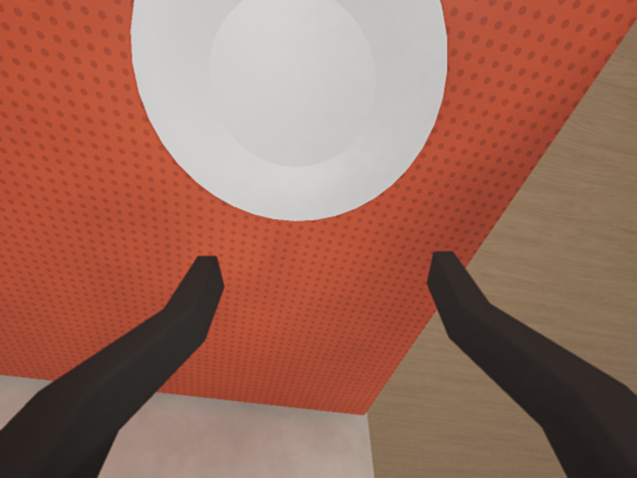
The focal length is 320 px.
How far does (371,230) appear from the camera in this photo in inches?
12.70

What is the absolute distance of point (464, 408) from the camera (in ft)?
6.688

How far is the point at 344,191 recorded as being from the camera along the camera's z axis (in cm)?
28.0

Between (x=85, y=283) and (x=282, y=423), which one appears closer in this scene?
(x=85, y=283)

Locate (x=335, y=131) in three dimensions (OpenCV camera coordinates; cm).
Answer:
(1.4, -8.5, 25.8)

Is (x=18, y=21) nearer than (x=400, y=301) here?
Yes

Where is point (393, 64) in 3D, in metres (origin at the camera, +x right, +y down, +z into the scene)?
(0.052, -0.121, 0.225)

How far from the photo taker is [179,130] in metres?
0.248

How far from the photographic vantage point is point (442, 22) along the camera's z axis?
0.202 metres

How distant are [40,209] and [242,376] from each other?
0.334 meters

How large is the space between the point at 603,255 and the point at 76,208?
1655 mm

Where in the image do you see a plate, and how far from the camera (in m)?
(292, 96), 0.242 m

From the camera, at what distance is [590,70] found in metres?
0.235

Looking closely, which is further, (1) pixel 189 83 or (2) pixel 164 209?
(2) pixel 164 209

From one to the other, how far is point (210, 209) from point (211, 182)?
0.043m

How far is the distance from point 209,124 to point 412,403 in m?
2.174

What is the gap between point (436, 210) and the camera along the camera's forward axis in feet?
1.011

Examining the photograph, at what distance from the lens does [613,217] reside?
1.158 m
